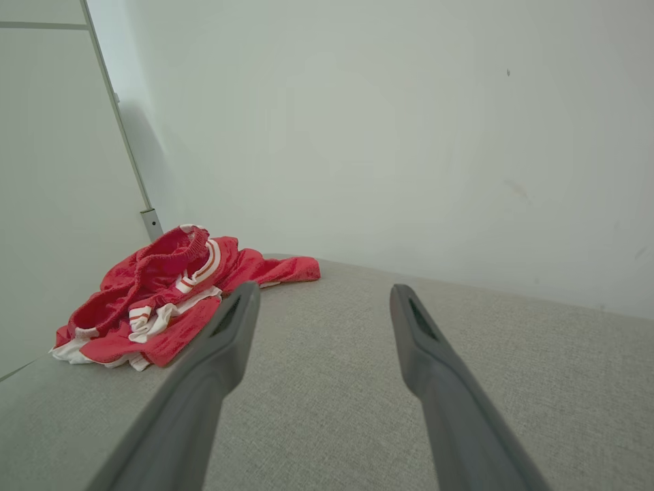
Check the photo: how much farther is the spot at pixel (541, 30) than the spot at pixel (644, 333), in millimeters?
Roughly 123 millimetres

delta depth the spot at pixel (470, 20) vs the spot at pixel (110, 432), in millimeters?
Roughly 186 millimetres

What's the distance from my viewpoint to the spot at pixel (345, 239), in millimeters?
Roughly 727 millimetres

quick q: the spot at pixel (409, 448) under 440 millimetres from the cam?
Yes

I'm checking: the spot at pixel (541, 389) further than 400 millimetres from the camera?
No

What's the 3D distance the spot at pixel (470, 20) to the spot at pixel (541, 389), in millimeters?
Roughly 459 millimetres

